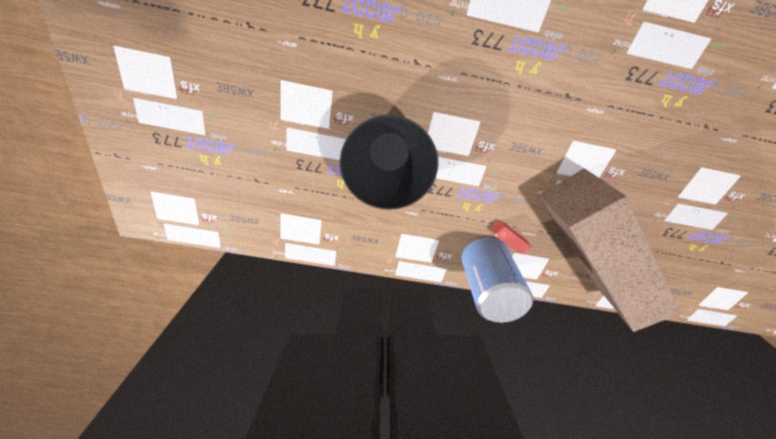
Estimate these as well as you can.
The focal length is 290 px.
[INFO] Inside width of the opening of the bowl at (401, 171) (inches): 4 inches
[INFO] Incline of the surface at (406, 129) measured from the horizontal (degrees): 53 degrees
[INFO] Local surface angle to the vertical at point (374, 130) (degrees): 40 degrees
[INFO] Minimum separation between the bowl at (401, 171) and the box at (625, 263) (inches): 7 inches
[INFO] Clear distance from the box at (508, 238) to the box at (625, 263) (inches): 2 inches
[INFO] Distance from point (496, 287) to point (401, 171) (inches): 8 inches
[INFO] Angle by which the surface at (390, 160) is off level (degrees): 0 degrees
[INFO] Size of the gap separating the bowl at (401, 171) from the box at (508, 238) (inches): 6 inches
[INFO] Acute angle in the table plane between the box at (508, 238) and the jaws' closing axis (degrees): 37 degrees
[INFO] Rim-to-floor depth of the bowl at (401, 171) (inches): 2 inches
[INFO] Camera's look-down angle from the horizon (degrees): 59 degrees
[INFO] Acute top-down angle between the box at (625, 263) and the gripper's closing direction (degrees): 50 degrees
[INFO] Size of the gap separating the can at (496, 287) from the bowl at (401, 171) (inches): 5 inches
